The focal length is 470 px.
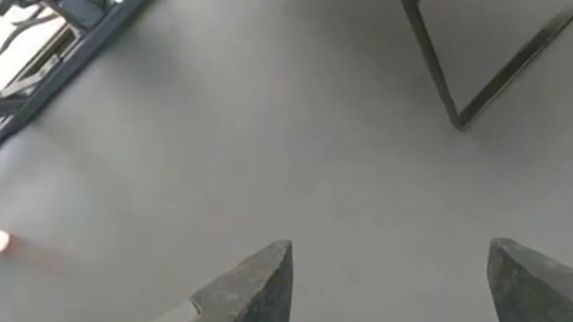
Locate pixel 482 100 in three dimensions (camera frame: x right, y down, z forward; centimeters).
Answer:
(13.9, -4.3, 31.9)

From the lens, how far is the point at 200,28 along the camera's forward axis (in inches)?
20.70

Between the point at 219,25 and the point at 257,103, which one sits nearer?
the point at 257,103

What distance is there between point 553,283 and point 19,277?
0.541 metres

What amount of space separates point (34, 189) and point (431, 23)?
45.8 cm

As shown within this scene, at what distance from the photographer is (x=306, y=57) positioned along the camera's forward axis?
42.8 cm

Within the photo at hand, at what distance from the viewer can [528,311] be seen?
8.0 centimetres

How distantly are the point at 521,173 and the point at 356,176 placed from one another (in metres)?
0.118

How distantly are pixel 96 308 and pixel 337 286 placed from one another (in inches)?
9.19

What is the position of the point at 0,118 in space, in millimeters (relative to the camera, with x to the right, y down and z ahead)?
(-344, -51, 615)

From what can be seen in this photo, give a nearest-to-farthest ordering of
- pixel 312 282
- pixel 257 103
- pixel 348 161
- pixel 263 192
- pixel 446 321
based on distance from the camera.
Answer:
pixel 446 321 → pixel 312 282 → pixel 348 161 → pixel 263 192 → pixel 257 103

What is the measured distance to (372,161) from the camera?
1.142 ft

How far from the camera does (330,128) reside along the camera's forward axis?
38.1 cm

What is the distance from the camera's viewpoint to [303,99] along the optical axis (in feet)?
1.342

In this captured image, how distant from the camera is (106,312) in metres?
0.422

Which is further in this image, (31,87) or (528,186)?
(31,87)

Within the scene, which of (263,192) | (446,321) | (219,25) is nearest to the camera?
(446,321)

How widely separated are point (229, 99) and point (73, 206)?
0.201 m

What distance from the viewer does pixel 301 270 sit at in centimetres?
34.2

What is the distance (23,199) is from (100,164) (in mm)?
114

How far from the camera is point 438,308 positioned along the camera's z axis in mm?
280

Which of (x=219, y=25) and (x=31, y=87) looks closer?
(x=219, y=25)

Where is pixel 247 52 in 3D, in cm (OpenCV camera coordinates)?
(-3.6, -10.6, 47.1)
